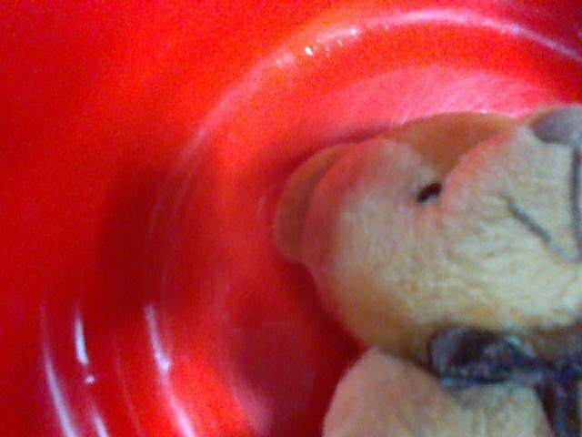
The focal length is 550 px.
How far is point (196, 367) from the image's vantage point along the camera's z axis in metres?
0.129

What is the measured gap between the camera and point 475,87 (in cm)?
12.6

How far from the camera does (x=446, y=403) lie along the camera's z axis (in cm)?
7.4

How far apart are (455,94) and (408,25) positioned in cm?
1.9

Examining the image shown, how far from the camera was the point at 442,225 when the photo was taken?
0.263ft

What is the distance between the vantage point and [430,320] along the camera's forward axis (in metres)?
0.082

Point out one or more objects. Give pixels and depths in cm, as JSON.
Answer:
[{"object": "bear", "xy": [455, 273], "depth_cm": 7.8}]

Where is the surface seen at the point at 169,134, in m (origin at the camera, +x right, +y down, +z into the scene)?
(-0.028, -0.019, 0.126)

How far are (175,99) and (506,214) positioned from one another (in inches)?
3.06

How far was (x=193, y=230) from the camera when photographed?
0.128 meters

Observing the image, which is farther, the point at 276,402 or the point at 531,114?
the point at 276,402

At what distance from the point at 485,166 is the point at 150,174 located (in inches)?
3.03

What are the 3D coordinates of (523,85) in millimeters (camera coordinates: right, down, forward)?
(52, -30, 126)

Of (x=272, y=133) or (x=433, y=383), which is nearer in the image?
(x=433, y=383)

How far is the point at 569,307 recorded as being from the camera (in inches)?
3.11

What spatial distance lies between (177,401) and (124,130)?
0.207 ft

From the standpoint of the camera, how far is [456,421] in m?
0.073
